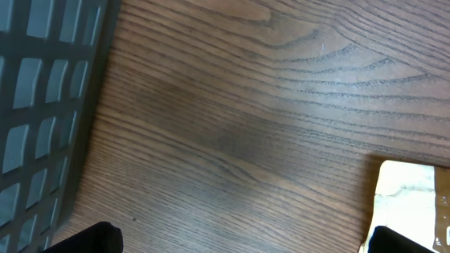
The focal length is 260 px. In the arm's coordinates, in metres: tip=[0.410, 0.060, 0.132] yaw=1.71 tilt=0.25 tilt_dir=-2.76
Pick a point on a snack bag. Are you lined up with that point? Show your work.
Snack bag: at (437, 203)
Going straight down, the gripper lands at: (251, 150)
Offset right in the image ≈ 0.143 m
Offset up in the image ≈ -0.030 m
Image right, in the arm's axes = (cos(yaw), sin(yaw)) = (cos(1.71), sin(1.71)) = (-0.139, 0.990)
Image up, in the arm's axes = (-sin(yaw), cos(yaw)) = (-0.990, -0.139)
Move = offset right · image right + offset up · image up = 0.143 · (-0.139, 0.990) + (-0.030) · (-0.990, -0.139) = (0.010, 0.146) m
New position = tip + move = (0.410, 0.060) + (0.010, 0.146) = (0.420, 0.206) m
Length of the move = √(0.010² + 0.146²) = 0.146 m
Lined up (within 0.02 m)? 0.146 ≥ 0.02, so no
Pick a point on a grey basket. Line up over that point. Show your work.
Grey basket: at (47, 35)
Going straight down, the gripper lands at: (251, 150)
Offset right in the image ≈ -0.102 m
Offset up in the image ≈ 0.078 m
Image right, in the arm's axes = (cos(yaw), sin(yaw)) = (cos(1.71), sin(1.71)) = (-0.139, 0.990)
Image up, in the arm's axes = (-sin(yaw), cos(yaw)) = (-0.990, -0.139)
Move = offset right · image right + offset up · image up = -0.102 · (-0.139, 0.990) + 0.078 · (-0.990, -0.139) = (-0.063, -0.112) m
New position = tip + move = (0.410, 0.060) + (-0.063, -0.112) = (0.347, -0.052) m
Length of the move = √((-0.063)² + (-0.112)²) = 0.129 m
Lined up before the move (within 0.02 m)? 0.129 ≥ 0.02, so no
